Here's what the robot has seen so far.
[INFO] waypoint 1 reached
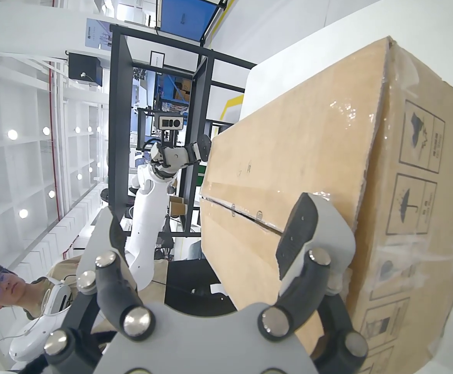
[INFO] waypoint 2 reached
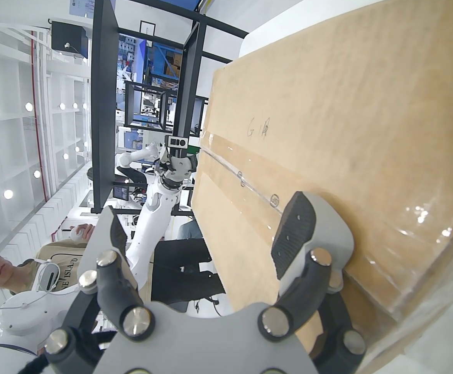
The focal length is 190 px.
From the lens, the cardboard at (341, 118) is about 3.7 inches away.
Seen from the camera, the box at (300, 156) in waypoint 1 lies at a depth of 5.2 inches.
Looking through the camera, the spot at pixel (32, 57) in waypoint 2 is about 121.9 inches away.
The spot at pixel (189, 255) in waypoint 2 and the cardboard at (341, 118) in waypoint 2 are 42.5 inches apart.
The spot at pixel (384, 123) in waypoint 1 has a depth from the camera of 3.4 inches.
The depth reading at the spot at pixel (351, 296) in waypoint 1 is 3.6 inches.
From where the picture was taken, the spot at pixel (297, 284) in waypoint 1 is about 2.7 inches away.
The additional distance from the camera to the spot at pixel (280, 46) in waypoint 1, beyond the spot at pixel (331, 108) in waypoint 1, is 55.1 inches.
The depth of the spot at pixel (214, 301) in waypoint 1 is 39.4 inches.
